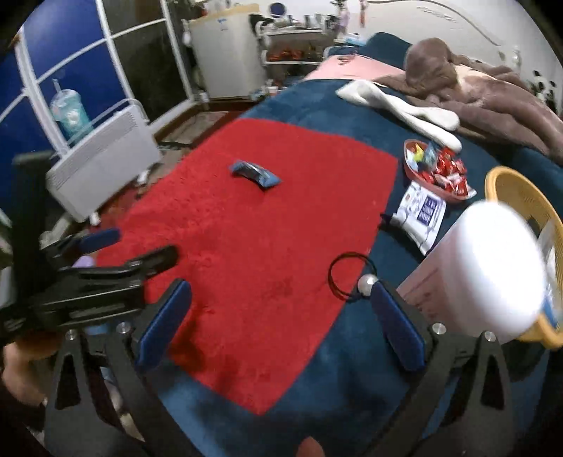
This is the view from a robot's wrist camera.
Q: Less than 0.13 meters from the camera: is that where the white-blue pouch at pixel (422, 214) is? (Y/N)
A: N
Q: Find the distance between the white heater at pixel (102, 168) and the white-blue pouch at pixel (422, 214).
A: 1.475 meters
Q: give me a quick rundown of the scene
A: A bed with a dark blue cover has a red cloth spread on it, with a couple of small packets, a black hair tie and a bowl of wrapped items on top. Blankets are piled toward the headboard, and a white heater and shelves stand in the background. Black gripper parts show in the foreground.
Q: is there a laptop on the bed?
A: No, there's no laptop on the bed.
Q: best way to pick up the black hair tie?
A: Pinch the loop gently and lift.
